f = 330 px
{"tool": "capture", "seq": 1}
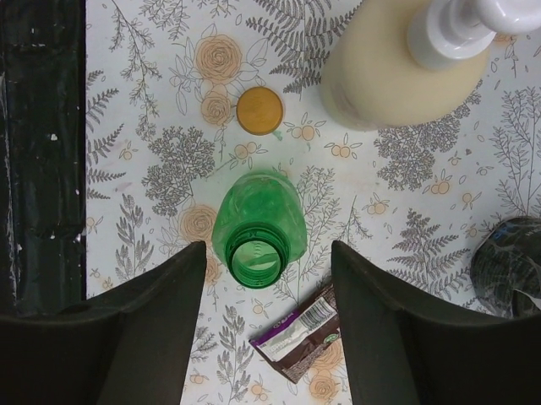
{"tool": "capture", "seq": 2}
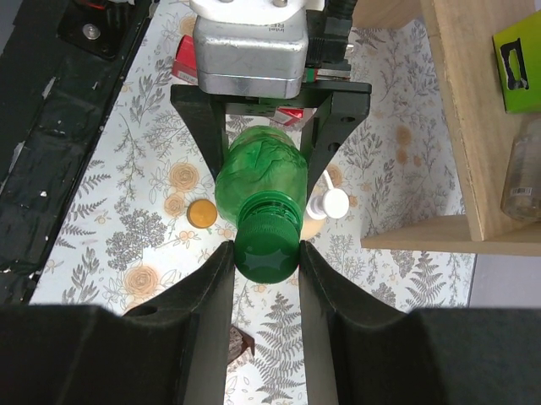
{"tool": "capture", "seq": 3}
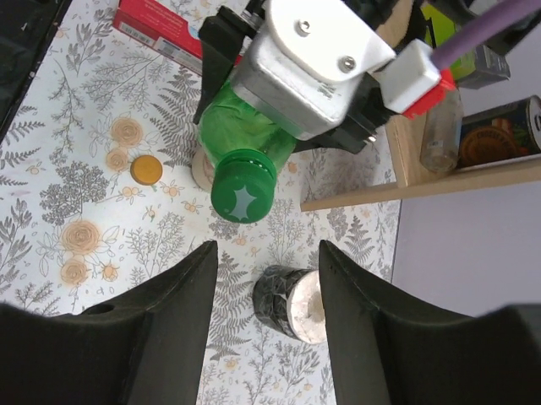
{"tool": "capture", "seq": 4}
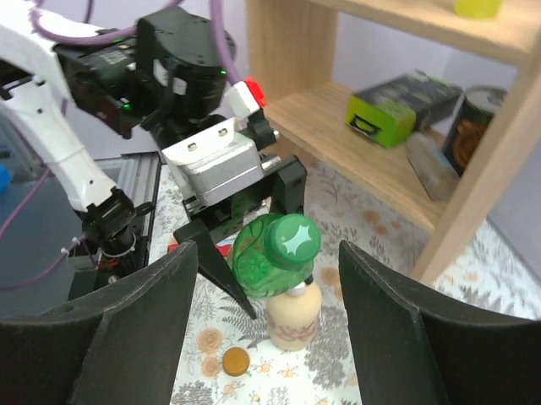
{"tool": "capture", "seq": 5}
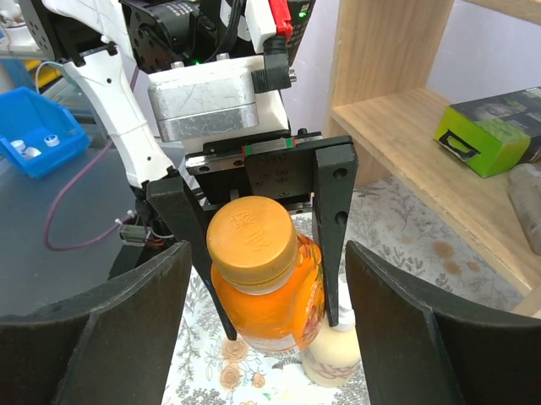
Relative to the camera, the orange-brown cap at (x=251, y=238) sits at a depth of 14.0 centimetres.
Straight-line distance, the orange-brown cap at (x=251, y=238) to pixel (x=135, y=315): 6.1 centimetres.
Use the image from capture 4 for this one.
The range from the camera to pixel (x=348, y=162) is 49.8 centimetres.
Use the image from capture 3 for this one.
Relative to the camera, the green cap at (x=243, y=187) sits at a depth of 14.9 centimetres.
